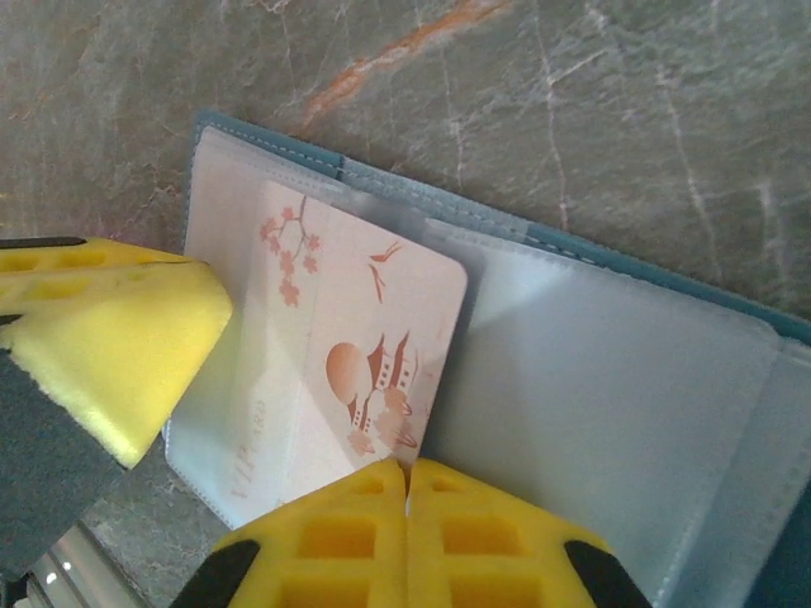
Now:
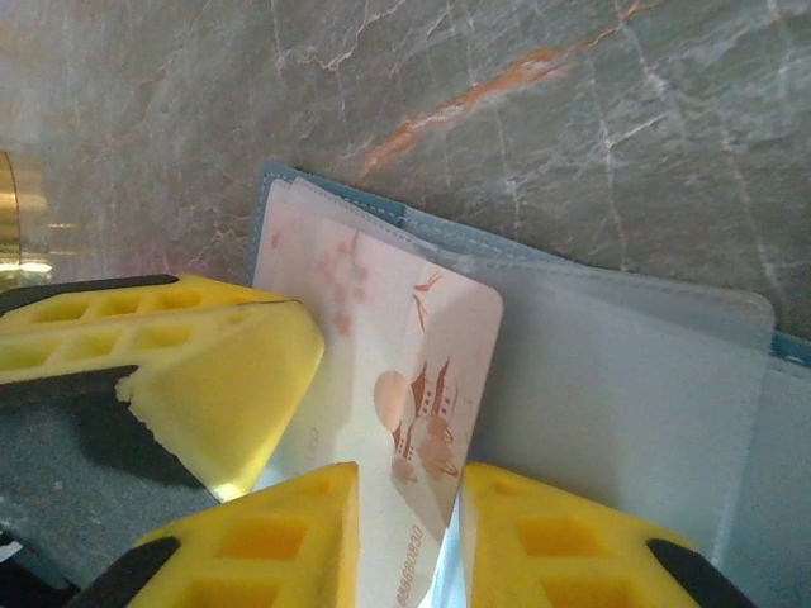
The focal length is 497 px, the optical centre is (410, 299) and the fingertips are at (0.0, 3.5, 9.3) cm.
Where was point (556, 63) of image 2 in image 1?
[502, 1]
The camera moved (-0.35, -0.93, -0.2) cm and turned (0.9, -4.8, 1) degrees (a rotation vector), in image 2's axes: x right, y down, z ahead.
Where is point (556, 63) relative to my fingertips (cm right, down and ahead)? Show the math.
In image 1: (502, 1)
Lens distortion: small
Corrected for the turn = (502, 1) rotated by (-0.9, 4.8, -1) degrees = (540, 4)
Shift in y = 4 - 63 = -59 px
Pixels from centre = 4 - 299 = -295 px
Depth = (focal length * move down - pixels from centre * move ahead) / shift = (497 * (-0.93) - (-295) * (-0.2)) / (-59) = (-462.21 - 59) / (-59) = -521.21 / (-59) = 8.8 cm
Right of the camera = (x - centre x) * depth / focal length = (556 - 410) * 8.8 / 497 = 2.6 cm
Down from the camera = (y - centre y) * depth / focal length = (63 - 299) * 8.8 / 497 = -4.2 cm
Offset = (right, down, depth) - fingertips = (2.6, -4.2, 8.8) - (0.0, 3.5, 9.3) = (2.6, -7.7, -0.5) cm
If I closed now, would that point be between the fingertips? no
